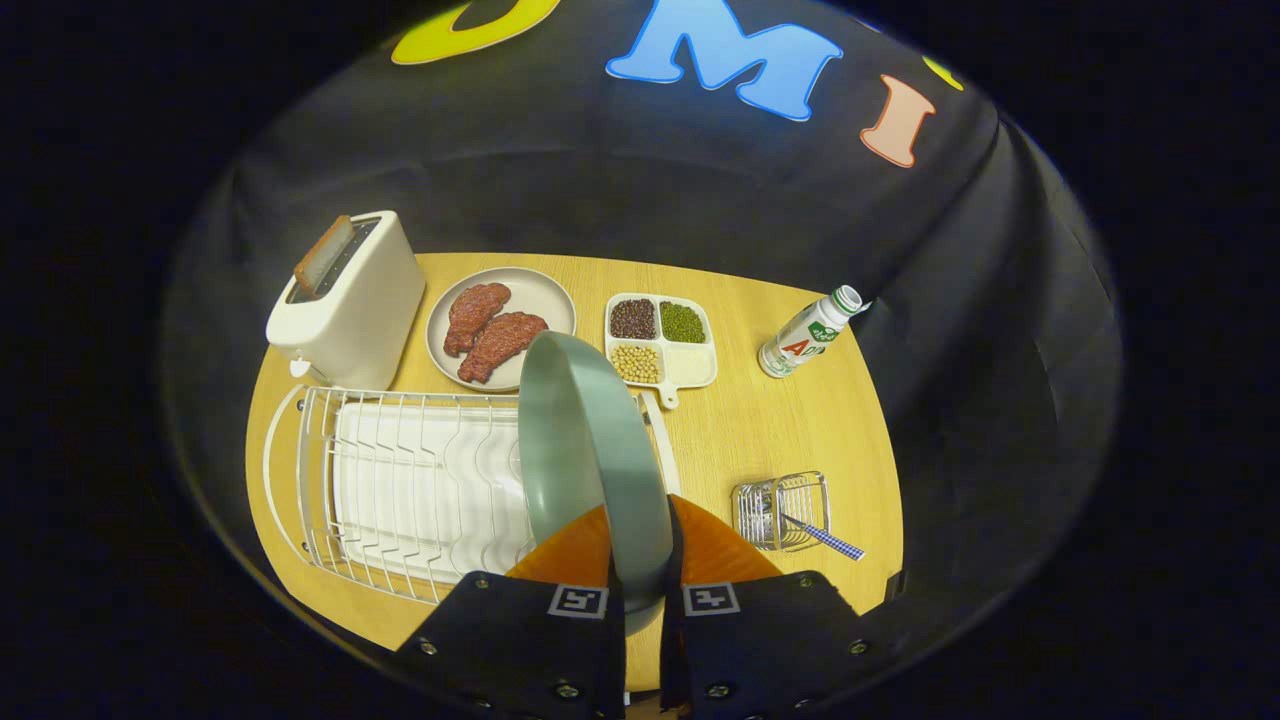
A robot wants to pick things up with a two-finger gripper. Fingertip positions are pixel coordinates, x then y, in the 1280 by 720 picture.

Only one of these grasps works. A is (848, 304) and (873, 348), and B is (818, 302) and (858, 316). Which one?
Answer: B

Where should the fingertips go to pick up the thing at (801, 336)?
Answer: [[823, 287], [857, 327]]

